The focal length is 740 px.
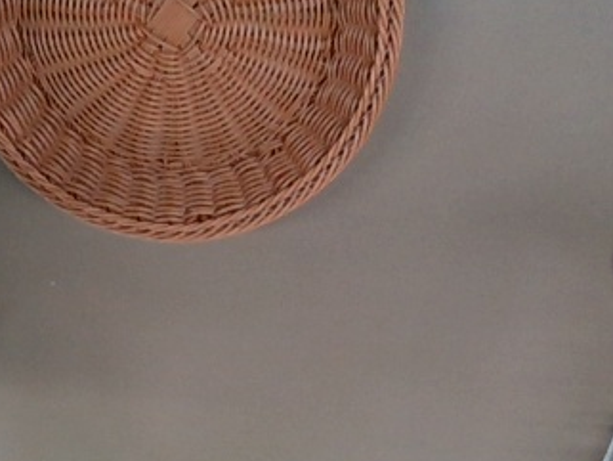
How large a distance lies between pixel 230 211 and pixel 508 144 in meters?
0.212

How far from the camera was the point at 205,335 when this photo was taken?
61.9 centimetres

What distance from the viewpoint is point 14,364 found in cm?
61.9

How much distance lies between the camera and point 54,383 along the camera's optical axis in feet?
2.067

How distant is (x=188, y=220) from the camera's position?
0.524 meters

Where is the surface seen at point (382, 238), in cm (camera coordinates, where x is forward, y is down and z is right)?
(59.4, 0.6, 5.7)

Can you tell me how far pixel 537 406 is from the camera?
2.191ft

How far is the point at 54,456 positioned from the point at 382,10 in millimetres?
486

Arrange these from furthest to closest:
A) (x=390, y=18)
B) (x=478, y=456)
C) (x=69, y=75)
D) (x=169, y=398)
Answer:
(x=478, y=456), (x=169, y=398), (x=69, y=75), (x=390, y=18)

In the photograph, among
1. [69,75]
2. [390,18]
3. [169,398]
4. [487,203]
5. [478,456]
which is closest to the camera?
[390,18]

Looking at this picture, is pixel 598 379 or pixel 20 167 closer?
pixel 20 167

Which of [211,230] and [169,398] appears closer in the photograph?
[211,230]

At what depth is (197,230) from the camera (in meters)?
0.519

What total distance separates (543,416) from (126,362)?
363 mm

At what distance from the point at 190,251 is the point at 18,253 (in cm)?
14.1

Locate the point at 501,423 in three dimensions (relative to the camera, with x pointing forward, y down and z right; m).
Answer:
(0.673, 0.169, 0.166)

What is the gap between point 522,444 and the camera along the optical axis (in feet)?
2.245

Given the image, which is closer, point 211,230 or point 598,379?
point 211,230

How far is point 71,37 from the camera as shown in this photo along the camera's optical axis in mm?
501

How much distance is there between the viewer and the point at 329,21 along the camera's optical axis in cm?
51.2

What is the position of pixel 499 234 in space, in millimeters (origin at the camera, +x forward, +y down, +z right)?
(600, 3, 146)

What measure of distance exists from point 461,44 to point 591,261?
8.07 inches

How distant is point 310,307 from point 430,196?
13.1 cm
